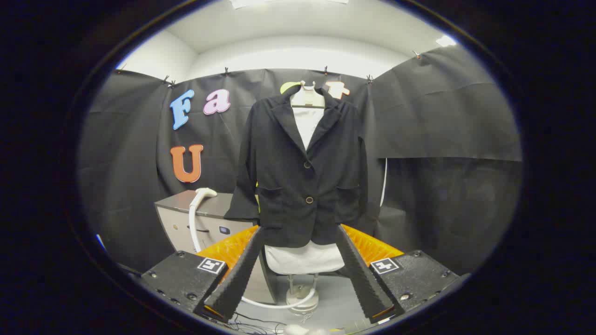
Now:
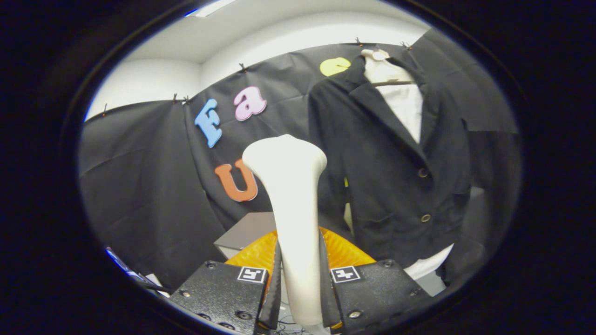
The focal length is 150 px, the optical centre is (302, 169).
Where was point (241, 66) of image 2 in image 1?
[225, 69]
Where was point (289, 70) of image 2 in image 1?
[257, 84]
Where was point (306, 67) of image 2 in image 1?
[271, 85]
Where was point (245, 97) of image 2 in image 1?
[216, 96]
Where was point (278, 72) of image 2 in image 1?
[249, 83]
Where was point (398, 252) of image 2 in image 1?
[289, 226]
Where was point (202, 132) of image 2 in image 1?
[173, 115]
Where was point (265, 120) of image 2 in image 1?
[224, 119]
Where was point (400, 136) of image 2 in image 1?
[293, 140]
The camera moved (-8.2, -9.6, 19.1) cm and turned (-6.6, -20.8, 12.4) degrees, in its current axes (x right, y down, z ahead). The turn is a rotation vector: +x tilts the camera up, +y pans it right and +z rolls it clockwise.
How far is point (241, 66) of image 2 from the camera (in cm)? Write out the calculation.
Match in image 1: (225, 69)
Lens distortion: too large to triangulate
Depth ≈ 65.1 cm
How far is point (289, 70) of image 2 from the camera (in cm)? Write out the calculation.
Match in image 1: (257, 84)
Lens distortion: too large to triangulate
Depth ≈ 63.8 cm
